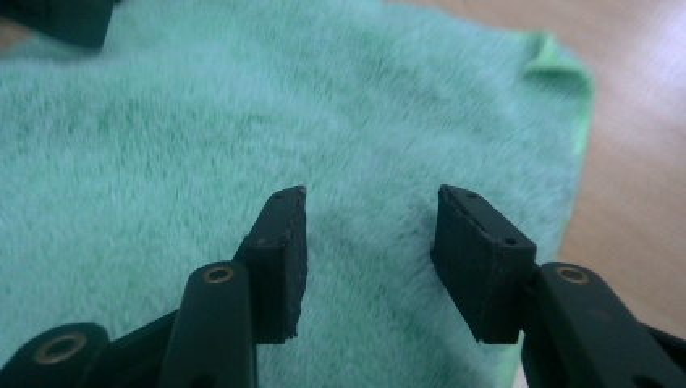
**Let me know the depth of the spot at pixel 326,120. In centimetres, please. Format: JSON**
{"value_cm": 12.8}

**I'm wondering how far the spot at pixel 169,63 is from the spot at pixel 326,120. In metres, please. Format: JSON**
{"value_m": 0.074}

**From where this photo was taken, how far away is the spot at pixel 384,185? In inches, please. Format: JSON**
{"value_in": 4.2}

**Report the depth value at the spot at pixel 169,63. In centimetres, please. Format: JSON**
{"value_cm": 14.6}

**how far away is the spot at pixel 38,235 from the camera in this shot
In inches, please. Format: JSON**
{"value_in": 3.9}

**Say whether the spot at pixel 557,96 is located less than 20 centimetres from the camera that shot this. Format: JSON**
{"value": true}

